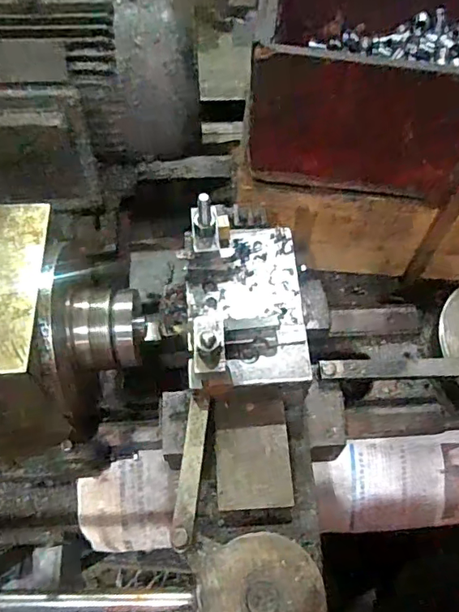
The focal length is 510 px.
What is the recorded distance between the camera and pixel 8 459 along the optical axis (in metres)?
0.573

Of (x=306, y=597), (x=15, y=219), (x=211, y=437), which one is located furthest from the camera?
(x=211, y=437)

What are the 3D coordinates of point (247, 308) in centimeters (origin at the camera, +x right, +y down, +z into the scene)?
(1.8, 0.5, 49.3)

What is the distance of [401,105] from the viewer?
0.537 metres

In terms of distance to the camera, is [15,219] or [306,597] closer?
[306,597]

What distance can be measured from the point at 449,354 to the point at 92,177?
1.506 ft

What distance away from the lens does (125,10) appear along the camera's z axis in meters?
0.595

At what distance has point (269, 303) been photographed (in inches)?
19.53

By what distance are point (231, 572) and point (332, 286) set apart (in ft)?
1.496

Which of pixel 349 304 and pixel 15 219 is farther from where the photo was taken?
pixel 349 304

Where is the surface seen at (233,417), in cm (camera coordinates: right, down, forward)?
(0.4, 10.8, 47.4)

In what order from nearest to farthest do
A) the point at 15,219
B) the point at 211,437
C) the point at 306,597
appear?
the point at 306,597, the point at 15,219, the point at 211,437

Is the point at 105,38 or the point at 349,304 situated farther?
the point at 349,304

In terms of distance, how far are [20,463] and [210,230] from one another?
35.3cm

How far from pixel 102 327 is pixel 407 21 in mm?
560

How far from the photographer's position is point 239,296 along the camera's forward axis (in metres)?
0.502

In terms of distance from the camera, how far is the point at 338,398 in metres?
0.502

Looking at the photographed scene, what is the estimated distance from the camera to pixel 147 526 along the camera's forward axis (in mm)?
574

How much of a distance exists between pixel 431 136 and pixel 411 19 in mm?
214

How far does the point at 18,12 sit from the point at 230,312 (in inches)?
16.19

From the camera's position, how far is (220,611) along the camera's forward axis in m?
0.379

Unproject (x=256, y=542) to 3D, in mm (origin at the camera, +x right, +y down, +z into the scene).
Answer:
(23, 199, 405)

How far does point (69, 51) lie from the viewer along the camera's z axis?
59.1 centimetres
